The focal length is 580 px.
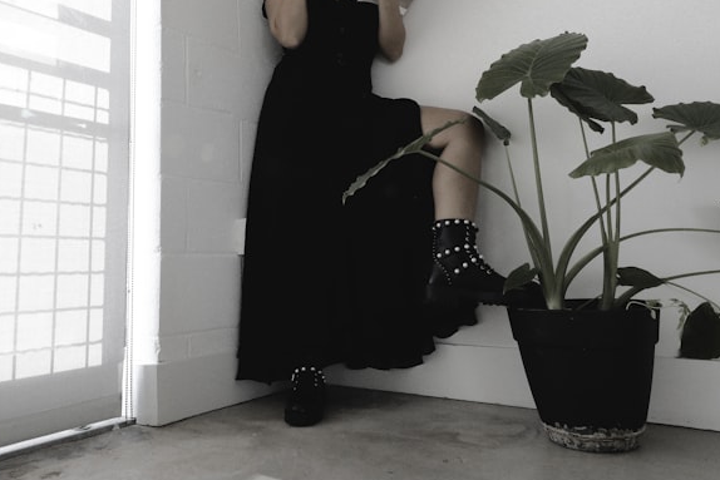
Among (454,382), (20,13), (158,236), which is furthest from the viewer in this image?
(454,382)

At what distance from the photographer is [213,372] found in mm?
1501

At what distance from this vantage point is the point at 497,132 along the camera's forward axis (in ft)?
4.50

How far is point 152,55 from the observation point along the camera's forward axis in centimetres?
138

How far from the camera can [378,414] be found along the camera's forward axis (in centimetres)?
146

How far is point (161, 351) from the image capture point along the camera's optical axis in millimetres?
1359

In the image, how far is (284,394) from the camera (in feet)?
5.62

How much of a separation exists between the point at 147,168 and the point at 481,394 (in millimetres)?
1020

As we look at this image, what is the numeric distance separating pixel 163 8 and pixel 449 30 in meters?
0.78

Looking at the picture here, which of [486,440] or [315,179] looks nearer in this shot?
[486,440]

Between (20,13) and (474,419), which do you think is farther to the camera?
(474,419)

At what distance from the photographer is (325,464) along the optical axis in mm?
1087

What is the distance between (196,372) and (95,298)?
0.31m

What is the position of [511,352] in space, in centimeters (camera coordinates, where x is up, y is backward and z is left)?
(-28, -152, -37)

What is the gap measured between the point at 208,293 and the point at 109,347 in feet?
0.88

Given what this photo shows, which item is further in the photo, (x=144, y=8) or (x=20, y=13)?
(x=144, y=8)

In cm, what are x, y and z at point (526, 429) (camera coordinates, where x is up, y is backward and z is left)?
(-40, -130, -35)

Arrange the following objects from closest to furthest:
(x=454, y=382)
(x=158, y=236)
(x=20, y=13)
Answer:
(x=20, y=13)
(x=158, y=236)
(x=454, y=382)

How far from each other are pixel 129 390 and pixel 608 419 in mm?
1025

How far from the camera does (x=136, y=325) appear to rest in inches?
54.6

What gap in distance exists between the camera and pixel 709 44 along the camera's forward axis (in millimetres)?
1288

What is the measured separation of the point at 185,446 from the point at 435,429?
526 millimetres

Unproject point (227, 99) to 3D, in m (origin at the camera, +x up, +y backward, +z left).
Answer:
(0.39, -1.57, 0.37)
